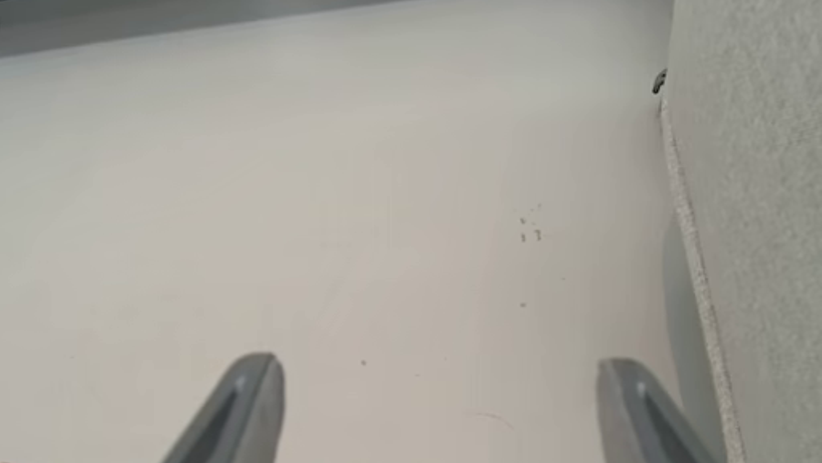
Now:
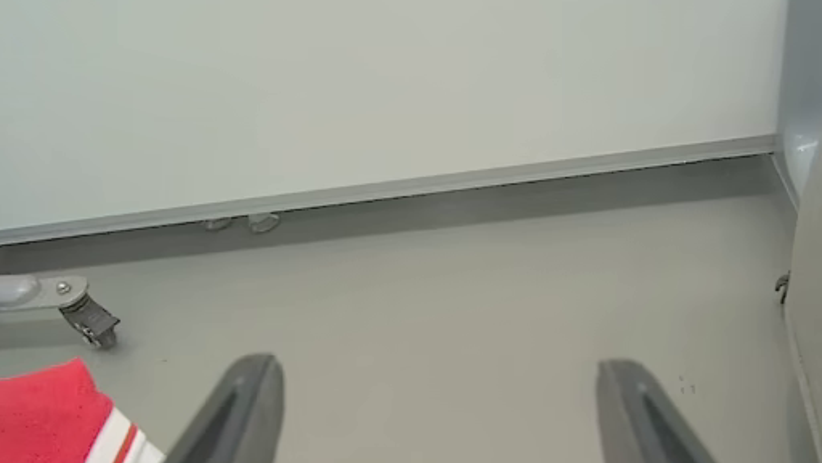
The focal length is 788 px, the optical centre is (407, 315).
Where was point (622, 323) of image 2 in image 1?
[450, 147]
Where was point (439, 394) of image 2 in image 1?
[192, 257]
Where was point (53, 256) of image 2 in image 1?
out of view
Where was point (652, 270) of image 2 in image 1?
[495, 73]
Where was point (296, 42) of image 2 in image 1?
out of view
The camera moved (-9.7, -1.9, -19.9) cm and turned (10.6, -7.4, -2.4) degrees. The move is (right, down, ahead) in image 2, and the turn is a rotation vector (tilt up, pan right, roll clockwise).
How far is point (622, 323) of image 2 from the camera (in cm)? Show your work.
Same point in image 1: (450, 147)
Lens distortion: small
Corrected for the turn = (450, 147) rotated by (-10.6, 7.4, 2.4) degrees = (556, 298)
Shift in x = 556 − 622 = -66 px
Pixels from centre = 556 − 407 = 149 px
Depth = (focal length × move right − pixels from centre × move ahead) / shift = (788 × (-9.7) − 149 × (-19.9)) / (-66) = (-7643.6 − (-2965.1)) / (-66) = -4678.5 / (-66) = 70.9 cm
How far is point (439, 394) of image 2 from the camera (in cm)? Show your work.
Same point in image 1: (192, 257)
Lens distortion: small
Corrected for the turn = (192, 257) rotated by (-10.6, 7.4, 2.4) degrees = (298, 396)
Shift in x = 298 − 439 = -141 px
Pixels from centre = 298 − 407 = -109 px
Depth = (focal length × move right − pixels from centre × move ahead) / shift = (788 × (-9.7) − (-109) × (-19.9)) / (-141) = (-7643.6 − 2169.1) / (-141) = -9812.7 / (-141) = 69.6 cm
